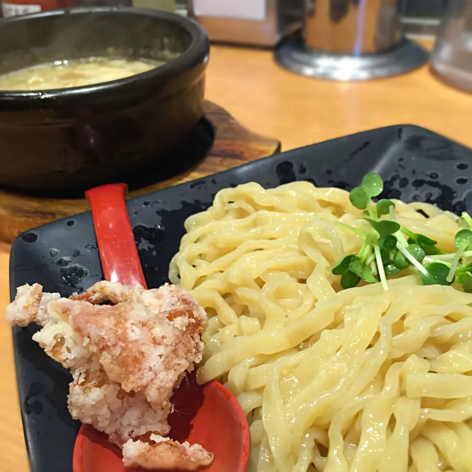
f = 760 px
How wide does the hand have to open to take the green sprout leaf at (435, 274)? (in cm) 1 cm
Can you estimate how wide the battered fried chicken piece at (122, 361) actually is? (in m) 0.05 m
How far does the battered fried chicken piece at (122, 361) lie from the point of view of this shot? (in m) 0.25 m
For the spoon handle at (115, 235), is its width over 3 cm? no
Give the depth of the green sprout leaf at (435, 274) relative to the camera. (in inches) 12 in
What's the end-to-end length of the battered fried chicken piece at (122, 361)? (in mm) 82 mm
